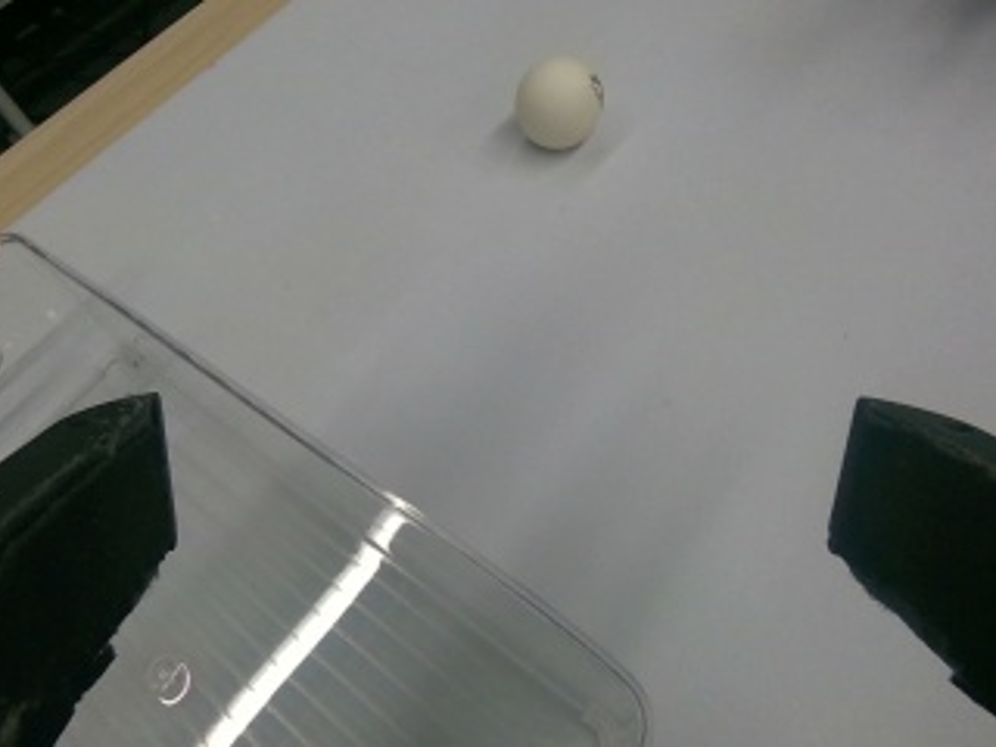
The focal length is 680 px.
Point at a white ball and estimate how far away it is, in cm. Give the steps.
Location: (558, 98)
Endpoints: (560, 57), (560, 147)
Size in pixels = 147 − 57 = 90 px
Physical size ≈ 3.9 cm
Distance = focal length × physical size ÷ size in pixels = 680 × 3.9 ÷ 90 = 29.5 cm
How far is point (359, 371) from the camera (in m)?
0.285
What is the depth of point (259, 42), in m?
0.428
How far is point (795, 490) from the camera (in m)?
0.232
